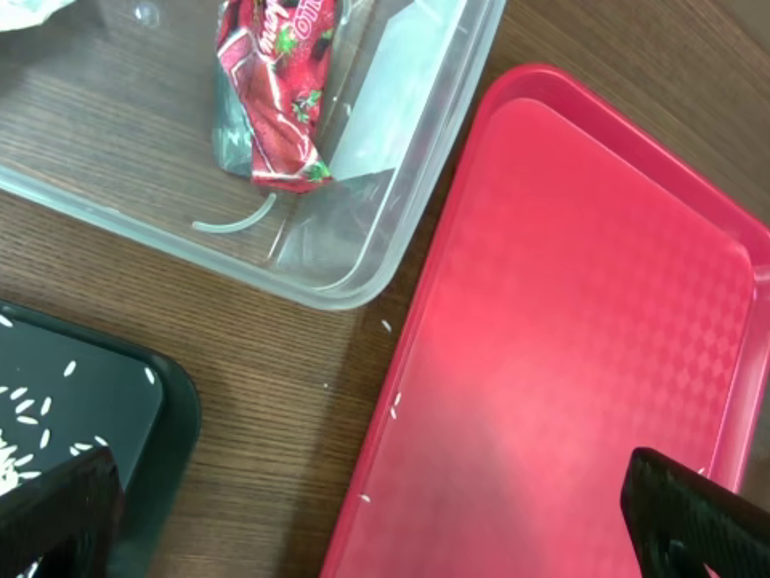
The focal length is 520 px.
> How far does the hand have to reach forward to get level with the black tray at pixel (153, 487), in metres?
Approximately 0.084 m.
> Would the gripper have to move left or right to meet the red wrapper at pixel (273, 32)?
For the red wrapper at pixel (273, 32), it's left.
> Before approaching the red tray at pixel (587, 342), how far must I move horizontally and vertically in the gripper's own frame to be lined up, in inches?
The alignment correction needed for the red tray at pixel (587, 342) in the tool frame is 5.1 in right and 3.8 in down.
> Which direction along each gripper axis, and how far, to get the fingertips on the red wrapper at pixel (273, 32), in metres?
Shift 0.039 m left, 0.074 m up and 0.153 m forward.
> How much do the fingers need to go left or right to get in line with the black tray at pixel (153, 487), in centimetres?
Around 9.0 cm left.
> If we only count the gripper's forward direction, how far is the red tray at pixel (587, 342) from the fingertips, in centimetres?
20.0 cm along the approach axis.
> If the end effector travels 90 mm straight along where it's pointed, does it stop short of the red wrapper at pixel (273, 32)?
yes
